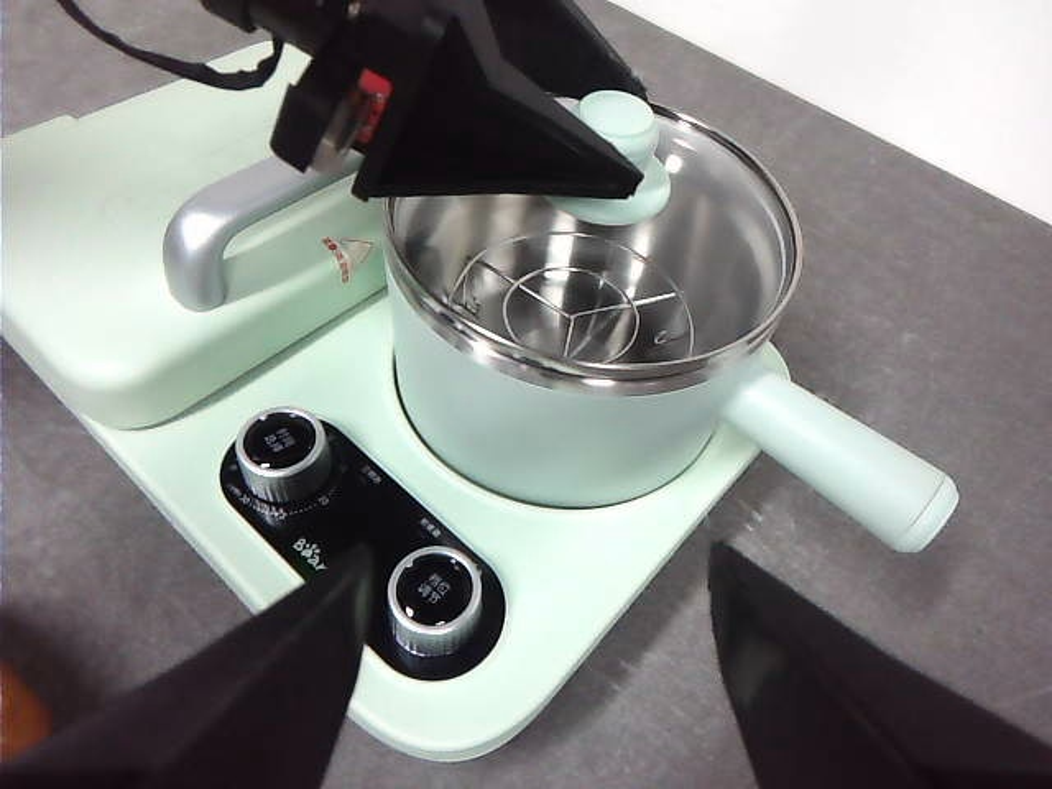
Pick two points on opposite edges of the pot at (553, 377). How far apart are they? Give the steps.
Physical size ≈ 15.1 cm
Opposite edges: (654, 487), (700, 123)
Apparent size = √((700 − 654)² + (487 − 123)²) = 367 px
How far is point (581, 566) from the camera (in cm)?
28.9
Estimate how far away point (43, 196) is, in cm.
33.4
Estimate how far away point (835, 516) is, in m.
0.381
